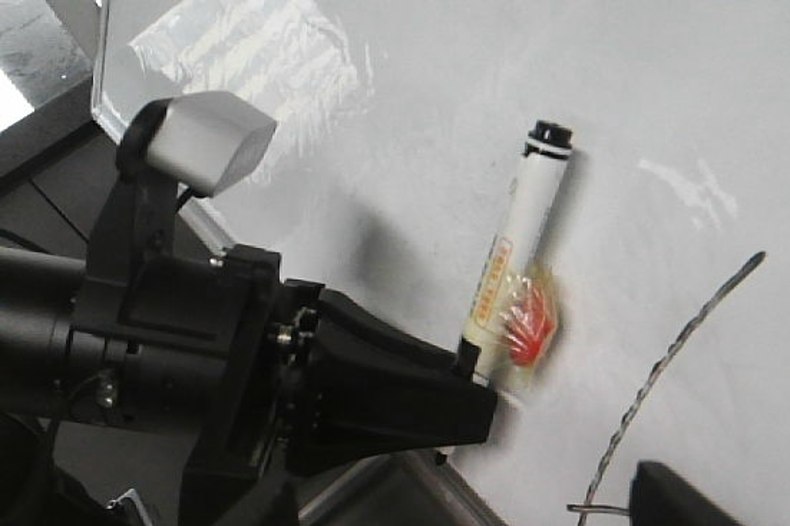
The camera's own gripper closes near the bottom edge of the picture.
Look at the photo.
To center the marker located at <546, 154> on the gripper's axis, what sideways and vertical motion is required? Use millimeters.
right: 30mm; up: 42mm
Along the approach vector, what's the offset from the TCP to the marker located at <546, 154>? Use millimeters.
151mm
